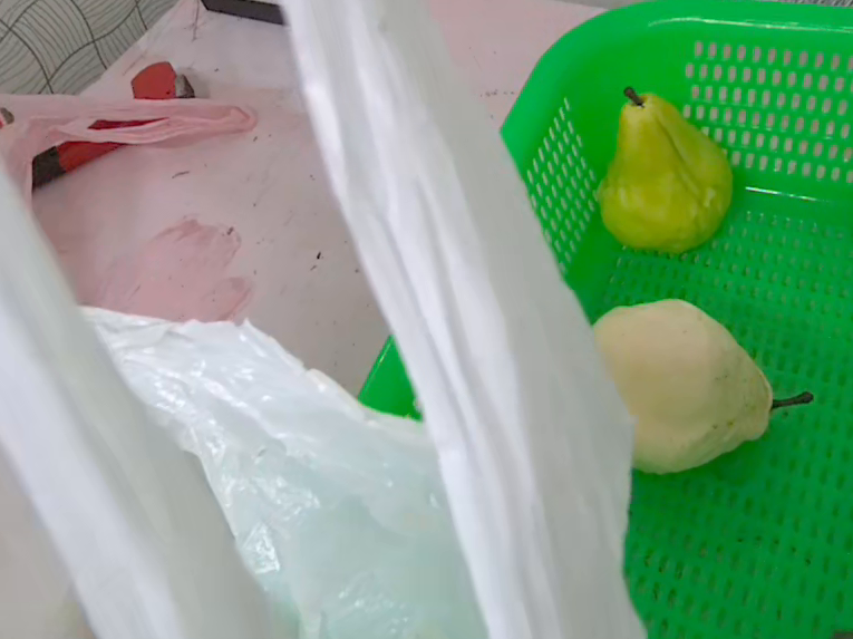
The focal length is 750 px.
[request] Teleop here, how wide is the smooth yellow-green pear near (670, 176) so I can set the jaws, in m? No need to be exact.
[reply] The smooth yellow-green pear near (670, 176) measures 0.07m across.
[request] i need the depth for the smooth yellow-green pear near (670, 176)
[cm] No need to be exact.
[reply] In camera coordinates, the smooth yellow-green pear near (670, 176) has a depth of 37cm.
